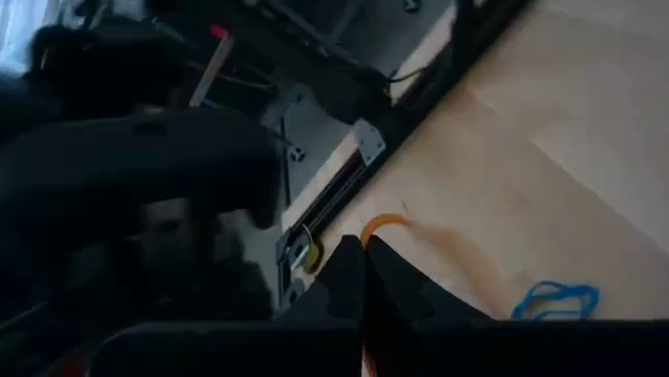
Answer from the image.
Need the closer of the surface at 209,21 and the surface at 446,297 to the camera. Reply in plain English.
Checking the surface at 209,21 against the surface at 446,297, the one with less depth is the surface at 446,297.
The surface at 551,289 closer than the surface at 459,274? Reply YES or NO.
YES
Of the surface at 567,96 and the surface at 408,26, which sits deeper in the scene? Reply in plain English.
Comparing how far the surface at 567,96 and the surface at 408,26 are from the camera, the farther is the surface at 408,26.
